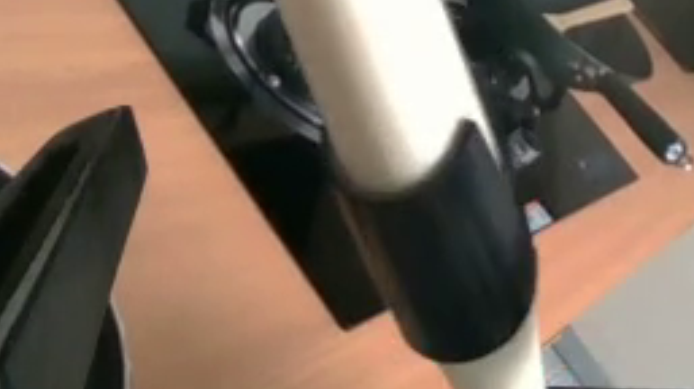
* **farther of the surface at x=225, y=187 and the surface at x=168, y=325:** The surface at x=225, y=187
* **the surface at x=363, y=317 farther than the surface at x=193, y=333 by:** 118 mm
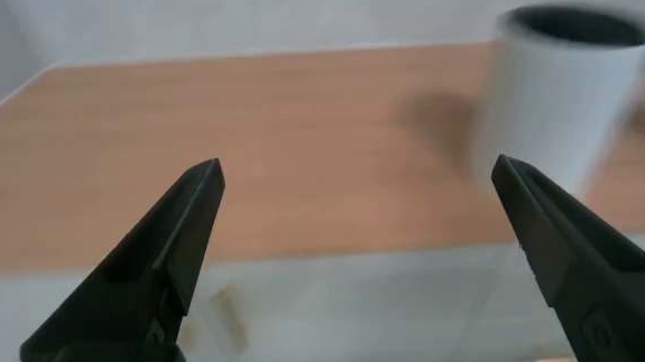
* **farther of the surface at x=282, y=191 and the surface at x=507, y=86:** The surface at x=282, y=191
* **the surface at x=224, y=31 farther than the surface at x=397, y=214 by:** 408 mm
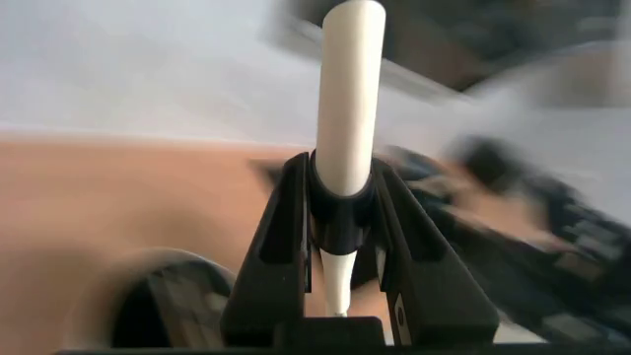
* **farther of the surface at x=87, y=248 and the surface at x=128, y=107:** The surface at x=128, y=107
